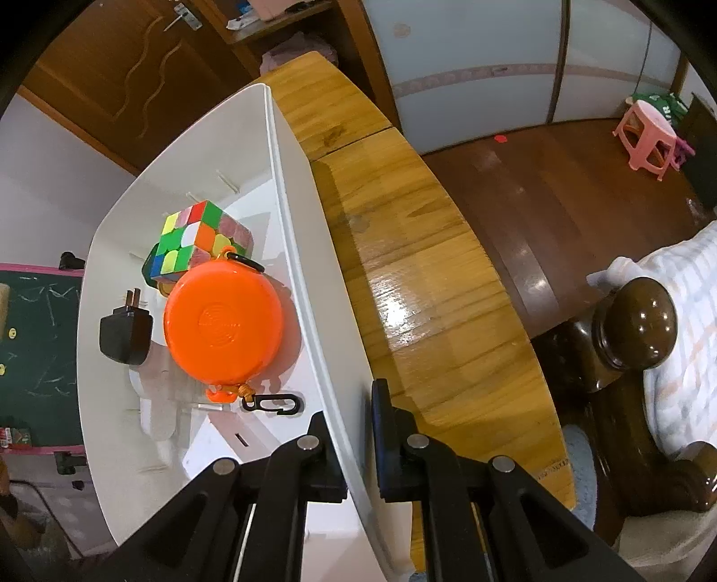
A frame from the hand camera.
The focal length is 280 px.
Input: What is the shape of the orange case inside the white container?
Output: The orange case is round.
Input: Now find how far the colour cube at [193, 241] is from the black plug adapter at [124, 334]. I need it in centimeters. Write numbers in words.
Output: eight centimetres
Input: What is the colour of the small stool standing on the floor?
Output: The small stool is pink.
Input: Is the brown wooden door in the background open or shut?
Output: It is shut.
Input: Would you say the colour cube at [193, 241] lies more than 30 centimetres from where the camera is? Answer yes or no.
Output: no
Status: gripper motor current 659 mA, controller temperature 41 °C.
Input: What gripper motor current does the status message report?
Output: The reported gripper motor current is 659 mA.
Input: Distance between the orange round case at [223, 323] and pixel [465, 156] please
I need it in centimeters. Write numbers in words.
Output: one hundred ten centimetres
